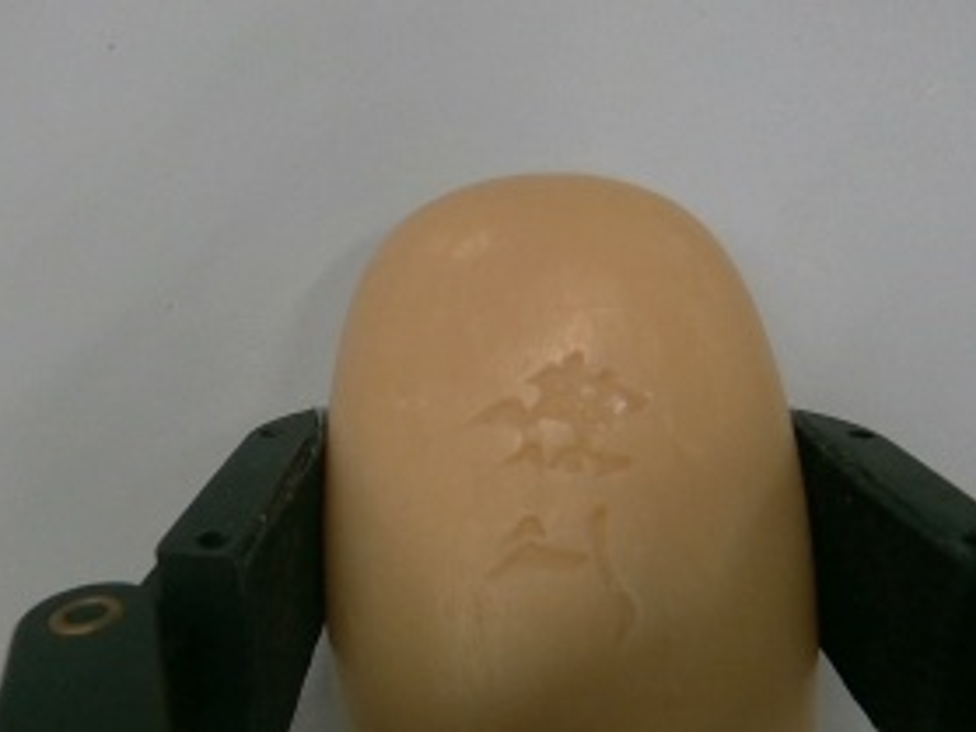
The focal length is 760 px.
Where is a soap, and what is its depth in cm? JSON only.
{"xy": [571, 586], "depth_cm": 6.8}
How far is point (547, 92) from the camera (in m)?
0.129
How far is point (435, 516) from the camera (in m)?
0.071
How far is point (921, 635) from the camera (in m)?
0.068
